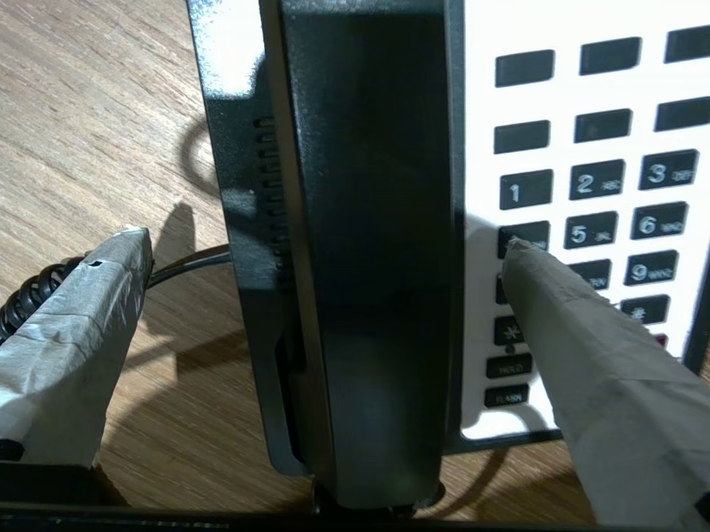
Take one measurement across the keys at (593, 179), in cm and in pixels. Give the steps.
Physical size ~ 1.5 cm
Edges: (570, 183), (622, 176)
Size in pixels = sqrt((622 - 570)**2 + (183 - 176)**2) = 52 px
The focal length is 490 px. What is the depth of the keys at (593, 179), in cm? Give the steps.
Distance from the camera = focal length * physical size / size in pixels = 490 * 1.5 / 52 = 14.1 cm
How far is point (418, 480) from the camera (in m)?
0.142
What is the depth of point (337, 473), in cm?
14.1
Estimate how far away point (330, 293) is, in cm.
12.0
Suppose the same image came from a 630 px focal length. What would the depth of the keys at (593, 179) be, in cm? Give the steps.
Distance from the camera = focal length * physical size / size in pixels = 630 * 1.5 / 52 = 18.2 cm
